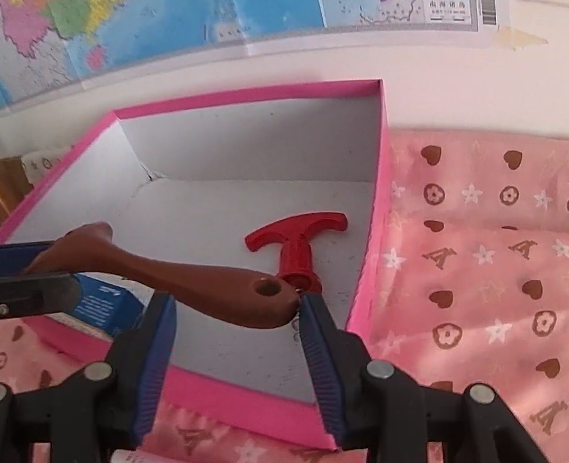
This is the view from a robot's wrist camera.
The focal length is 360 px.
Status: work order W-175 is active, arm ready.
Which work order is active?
W-175

Guess how far the point at <52, 97> is from the lens. Use mm.
419 mm

distance from camera to the point at <344, 347> (mm)?
91 mm

Camera distance of the pink cloth at pixel <509, 283> (mm)?
237 mm

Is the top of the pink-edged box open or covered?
The box is open at the top.

Compute the depth of the point at <308, 421> in camera coordinates. Use mm.
127 mm

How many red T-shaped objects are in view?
There is one red T-shaped object.

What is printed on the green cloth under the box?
The cloth is pink, with hearts and flowers.

